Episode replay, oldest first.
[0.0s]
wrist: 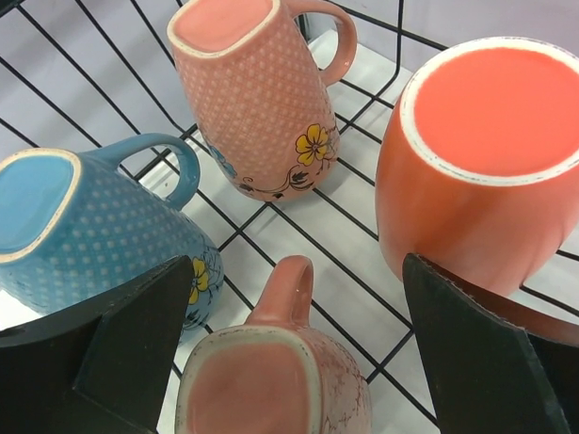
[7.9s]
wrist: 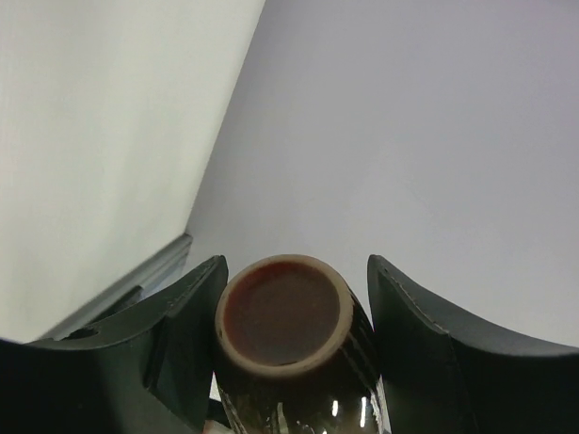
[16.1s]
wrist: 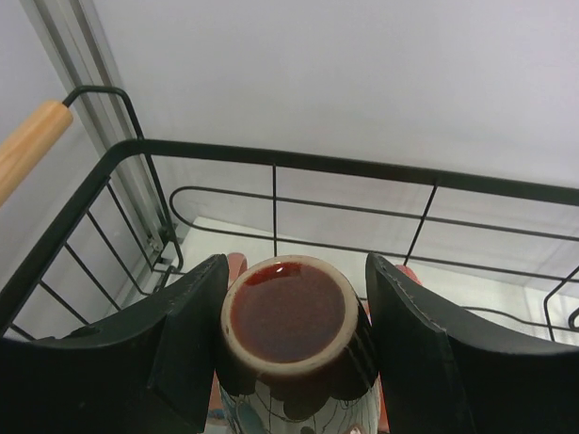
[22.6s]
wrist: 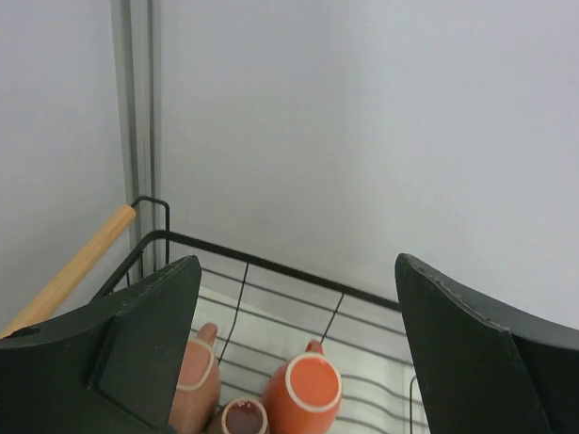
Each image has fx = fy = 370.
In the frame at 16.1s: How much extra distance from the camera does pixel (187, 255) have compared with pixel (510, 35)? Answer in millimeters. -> 182 millimeters
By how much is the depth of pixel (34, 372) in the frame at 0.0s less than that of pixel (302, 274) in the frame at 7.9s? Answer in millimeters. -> 60 millimeters
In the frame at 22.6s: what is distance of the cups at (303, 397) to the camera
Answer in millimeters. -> 347 millimeters
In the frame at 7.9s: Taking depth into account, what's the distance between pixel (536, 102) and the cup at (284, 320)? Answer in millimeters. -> 702 millimeters
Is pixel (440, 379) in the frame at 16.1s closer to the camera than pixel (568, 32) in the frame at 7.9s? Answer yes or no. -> Yes
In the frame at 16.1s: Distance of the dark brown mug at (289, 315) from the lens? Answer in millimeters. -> 117 millimeters
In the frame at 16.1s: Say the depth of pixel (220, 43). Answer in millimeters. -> 250 millimeters
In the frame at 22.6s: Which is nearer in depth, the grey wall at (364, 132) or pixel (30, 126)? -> Pixel (30, 126)
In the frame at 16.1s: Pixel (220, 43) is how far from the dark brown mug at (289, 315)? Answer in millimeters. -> 205 millimeters
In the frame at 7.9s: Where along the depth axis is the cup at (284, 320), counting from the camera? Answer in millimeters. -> 115 millimeters
